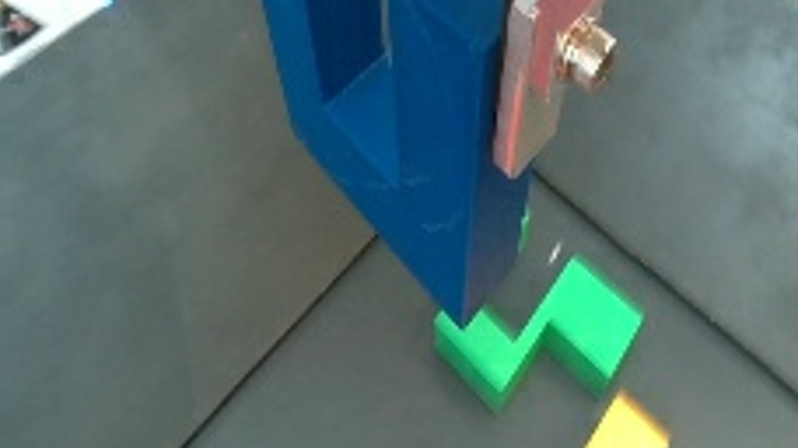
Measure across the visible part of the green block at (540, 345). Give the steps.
Real span ≈ 12.5 cm
Edges: (464, 376), (633, 308)
Span in the image = √((633 − 464)² + (376 − 308)²) = 182 px
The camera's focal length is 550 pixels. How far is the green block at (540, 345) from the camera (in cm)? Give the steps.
Depth = focal length × real span ÷ span in the image = 550 × 12.5 ÷ 182 = 37.8 cm
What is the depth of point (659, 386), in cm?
39.4
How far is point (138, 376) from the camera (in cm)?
35.7
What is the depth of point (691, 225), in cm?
41.6
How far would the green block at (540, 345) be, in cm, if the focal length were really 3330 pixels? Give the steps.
Depth = focal length × real span ÷ span in the image = 3330 × 12.5 ÷ 182 = 228.7 cm
